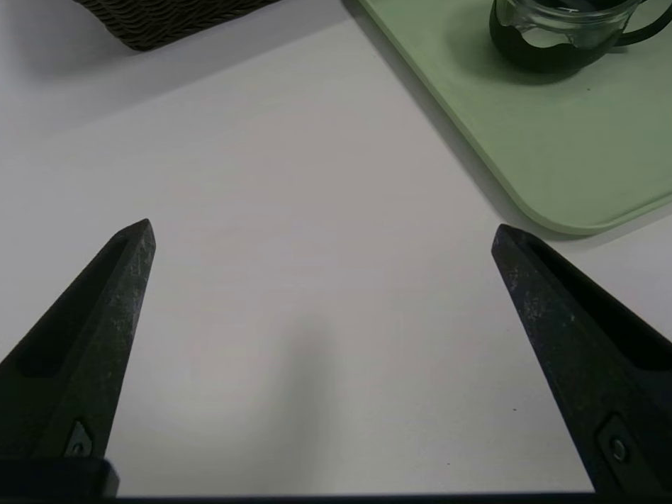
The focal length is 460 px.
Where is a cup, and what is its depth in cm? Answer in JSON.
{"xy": [554, 30], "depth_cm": 24.6}
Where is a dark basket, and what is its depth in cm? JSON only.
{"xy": [151, 19], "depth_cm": 32.0}
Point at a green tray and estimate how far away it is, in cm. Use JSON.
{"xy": [605, 141], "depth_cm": 25.7}
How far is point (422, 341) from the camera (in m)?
0.224
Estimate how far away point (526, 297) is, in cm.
10.8
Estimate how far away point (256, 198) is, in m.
0.274
